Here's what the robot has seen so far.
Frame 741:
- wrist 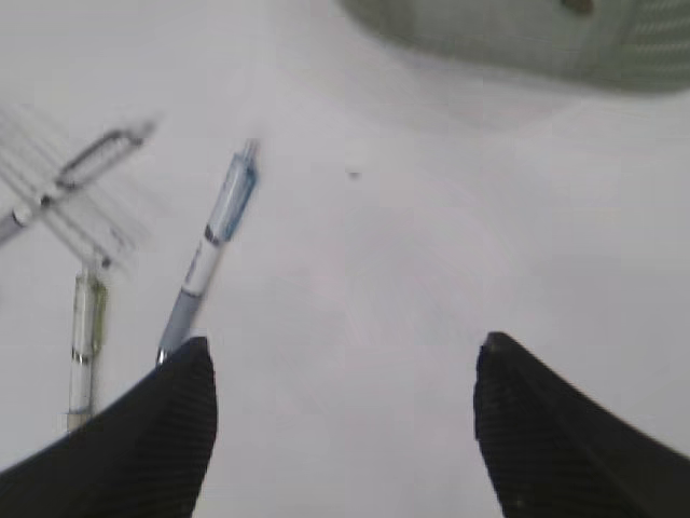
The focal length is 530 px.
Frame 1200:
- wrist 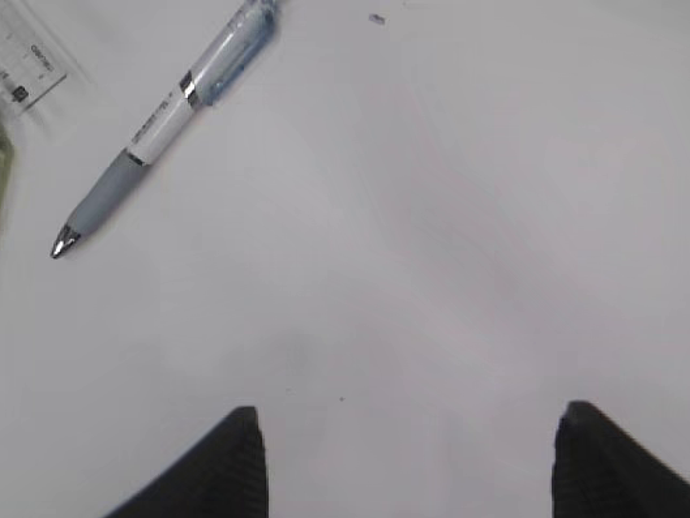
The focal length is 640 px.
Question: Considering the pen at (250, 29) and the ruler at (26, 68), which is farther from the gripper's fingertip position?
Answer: ruler

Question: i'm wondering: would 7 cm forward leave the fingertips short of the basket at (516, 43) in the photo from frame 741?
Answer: Yes.

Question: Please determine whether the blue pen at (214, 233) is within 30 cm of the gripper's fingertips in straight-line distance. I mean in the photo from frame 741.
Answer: Yes.

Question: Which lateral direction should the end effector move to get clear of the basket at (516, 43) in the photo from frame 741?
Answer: left

